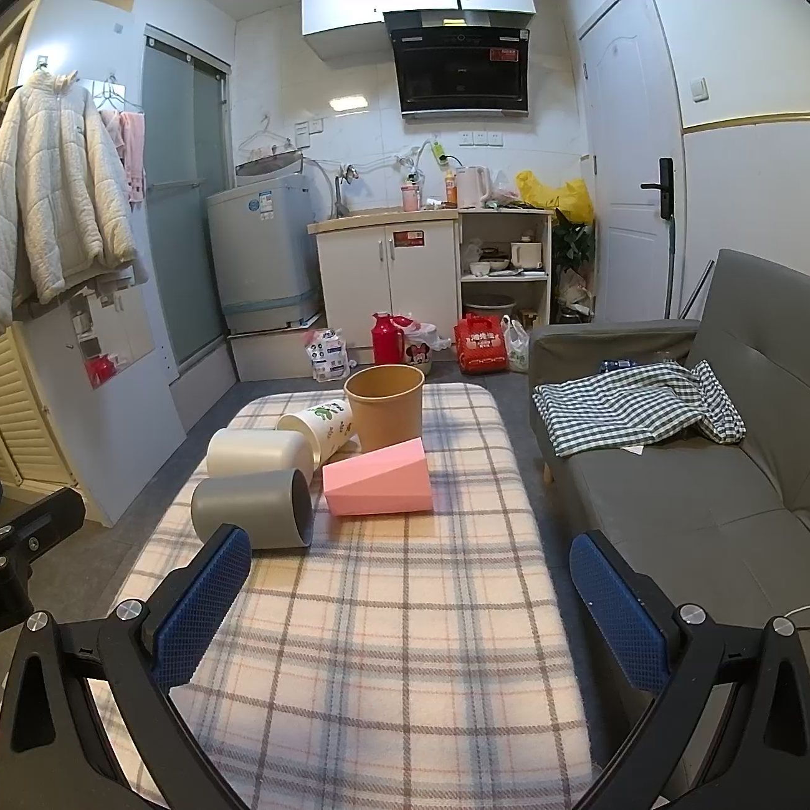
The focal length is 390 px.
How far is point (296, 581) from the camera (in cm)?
29.3
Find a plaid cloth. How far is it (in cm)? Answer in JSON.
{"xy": [642, 403], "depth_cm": 79.9}
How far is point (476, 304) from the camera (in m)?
1.996
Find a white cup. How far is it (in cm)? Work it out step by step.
Location: (327, 423)
Edges: (306, 409), (342, 446)
Size in the image = sqrt((342 - 306)^2 + (446 - 409)^2) = 52 px
Physical size ≈ 5.9 cm
Depth = focal length * physical size / size in the image = 390 * 5.9 / 52 = 44.2 cm
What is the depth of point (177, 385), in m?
1.510
